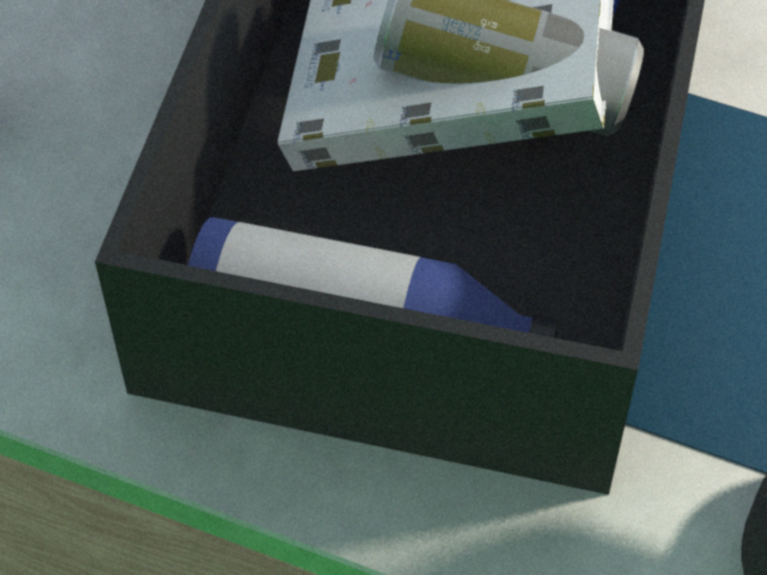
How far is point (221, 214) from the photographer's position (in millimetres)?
950

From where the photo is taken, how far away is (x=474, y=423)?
2.698ft

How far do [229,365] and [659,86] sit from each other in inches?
13.38

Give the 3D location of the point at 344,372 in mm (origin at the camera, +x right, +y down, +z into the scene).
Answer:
(-19, 42, 813)

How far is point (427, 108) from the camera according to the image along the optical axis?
85.5cm

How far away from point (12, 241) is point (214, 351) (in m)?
0.182

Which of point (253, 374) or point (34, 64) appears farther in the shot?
point (34, 64)

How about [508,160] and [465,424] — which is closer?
[465,424]

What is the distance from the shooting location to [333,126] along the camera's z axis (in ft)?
2.858

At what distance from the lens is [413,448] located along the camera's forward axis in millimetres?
857

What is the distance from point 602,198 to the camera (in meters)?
0.956

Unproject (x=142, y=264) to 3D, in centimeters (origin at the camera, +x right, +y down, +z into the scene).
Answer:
(-11.4, -1.1, 78.5)

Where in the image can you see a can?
(499, 47)

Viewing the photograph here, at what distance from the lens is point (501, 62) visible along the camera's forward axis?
84.5 centimetres

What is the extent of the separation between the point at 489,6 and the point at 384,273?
5.82 inches

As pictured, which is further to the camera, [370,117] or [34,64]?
[34,64]

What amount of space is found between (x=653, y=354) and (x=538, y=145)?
0.513ft

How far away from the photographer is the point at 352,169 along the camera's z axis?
3.178 feet
